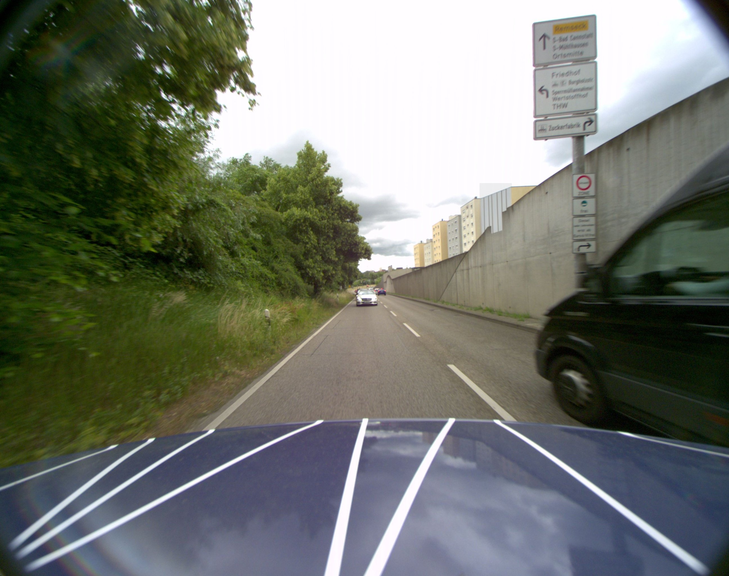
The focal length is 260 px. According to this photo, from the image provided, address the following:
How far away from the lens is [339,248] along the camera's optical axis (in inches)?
793

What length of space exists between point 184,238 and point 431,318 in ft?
35.2

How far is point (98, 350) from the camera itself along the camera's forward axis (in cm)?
361

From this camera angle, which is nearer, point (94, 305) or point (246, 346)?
point (94, 305)

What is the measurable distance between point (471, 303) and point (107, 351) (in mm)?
15009

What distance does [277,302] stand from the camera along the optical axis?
12318mm

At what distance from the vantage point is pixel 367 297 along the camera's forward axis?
72.6 feet

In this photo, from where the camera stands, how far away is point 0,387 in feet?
8.38

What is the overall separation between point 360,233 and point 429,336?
13.6 meters

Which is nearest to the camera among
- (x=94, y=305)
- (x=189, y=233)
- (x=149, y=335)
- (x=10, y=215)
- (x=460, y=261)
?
(x=10, y=215)

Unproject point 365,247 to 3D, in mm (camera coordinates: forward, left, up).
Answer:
(20773, 55, 3516)

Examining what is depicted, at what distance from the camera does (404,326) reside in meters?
10.7

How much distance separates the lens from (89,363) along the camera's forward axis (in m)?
3.10

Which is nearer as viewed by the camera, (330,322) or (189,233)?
(189,233)

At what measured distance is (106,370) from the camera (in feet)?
11.1

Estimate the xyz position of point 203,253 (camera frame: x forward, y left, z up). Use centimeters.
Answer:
(761, 484, 111)

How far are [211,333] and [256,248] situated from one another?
9603mm

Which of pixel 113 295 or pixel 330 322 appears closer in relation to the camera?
pixel 113 295

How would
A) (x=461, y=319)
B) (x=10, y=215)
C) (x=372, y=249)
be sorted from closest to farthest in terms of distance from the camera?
1. (x=10, y=215)
2. (x=461, y=319)
3. (x=372, y=249)

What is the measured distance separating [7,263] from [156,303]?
3.55 m

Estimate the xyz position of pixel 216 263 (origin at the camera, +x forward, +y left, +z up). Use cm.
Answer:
(806, 471, 86)

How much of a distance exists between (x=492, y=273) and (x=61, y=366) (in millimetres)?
13373

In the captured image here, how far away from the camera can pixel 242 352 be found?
19.2ft
